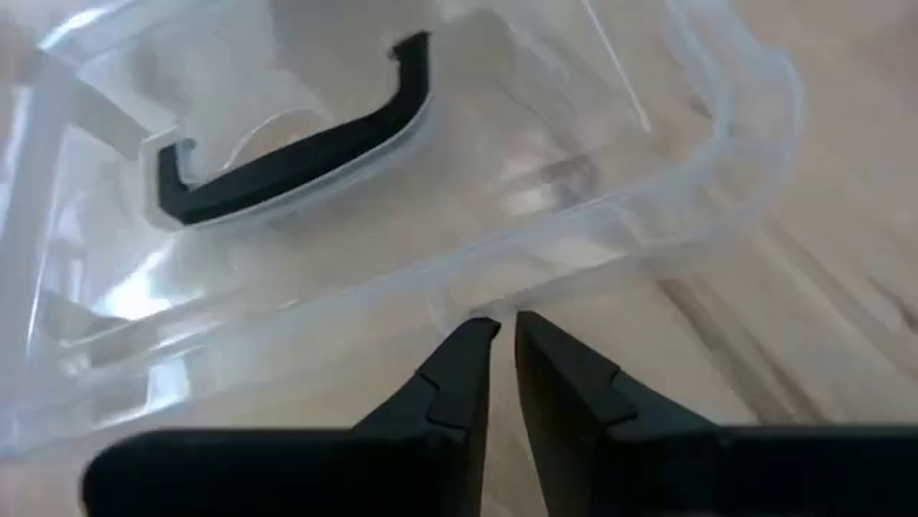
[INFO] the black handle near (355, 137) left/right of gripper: Left.
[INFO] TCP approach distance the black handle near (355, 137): 3 in.
